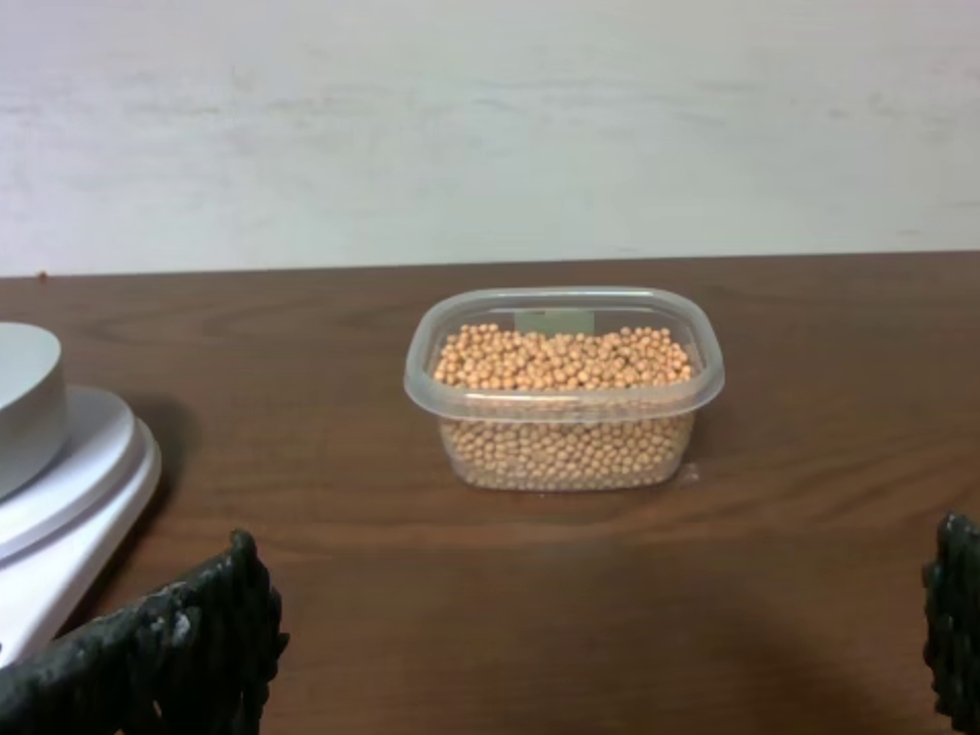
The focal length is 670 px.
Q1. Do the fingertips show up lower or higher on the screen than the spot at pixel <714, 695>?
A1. In the image, the fingertips appear higher than the spot at pixel <714, 695>.

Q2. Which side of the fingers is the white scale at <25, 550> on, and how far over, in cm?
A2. In the left-right direction, the white scale at <25, 550> is displaced from the claw by 24.6 cm left.

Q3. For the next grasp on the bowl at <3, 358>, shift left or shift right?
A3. Relative to my fingers, the bowl at <3, 358> is on my left.

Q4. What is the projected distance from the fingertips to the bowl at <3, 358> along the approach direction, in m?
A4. Only counting the approach direction, the bowl at <3, 358> is forward of the fingertip plane by 0.227 m.

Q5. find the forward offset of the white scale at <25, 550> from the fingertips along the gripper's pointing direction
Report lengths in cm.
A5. Looking down the gripper's axis, the fingertips are behind the white scale at <25, 550> by 15.3 cm.

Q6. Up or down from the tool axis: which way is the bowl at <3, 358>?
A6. For pointing at the bowl at <3, 358>, the required vertical shift in gripper coordinates is down.

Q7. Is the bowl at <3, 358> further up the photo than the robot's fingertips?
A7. Yes.

